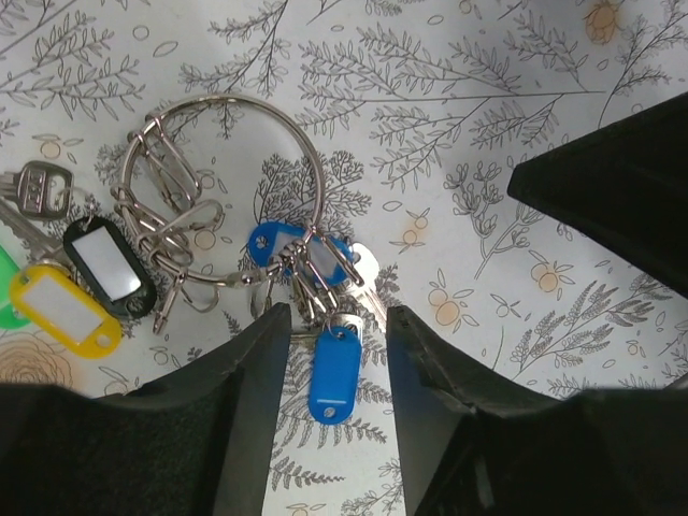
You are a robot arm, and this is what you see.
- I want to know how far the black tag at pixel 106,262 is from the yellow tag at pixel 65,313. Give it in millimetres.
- Straight-line distance, the black tag at pixel 106,262 to the yellow tag at pixel 65,313: 28 mm.
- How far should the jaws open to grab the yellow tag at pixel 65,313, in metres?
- Width-wise, the yellow tag at pixel 65,313 comes in at 0.02 m.
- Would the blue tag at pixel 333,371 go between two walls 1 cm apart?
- no
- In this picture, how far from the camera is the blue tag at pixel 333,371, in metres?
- Looking through the camera, the blue tag at pixel 333,371 is about 0.20 m away.
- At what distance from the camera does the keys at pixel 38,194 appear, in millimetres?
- From where the picture was taken, the keys at pixel 38,194 is about 174 mm away.
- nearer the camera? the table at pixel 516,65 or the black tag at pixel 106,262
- Between the table at pixel 516,65 and the black tag at pixel 106,262, the one that comes first in depth is the black tag.
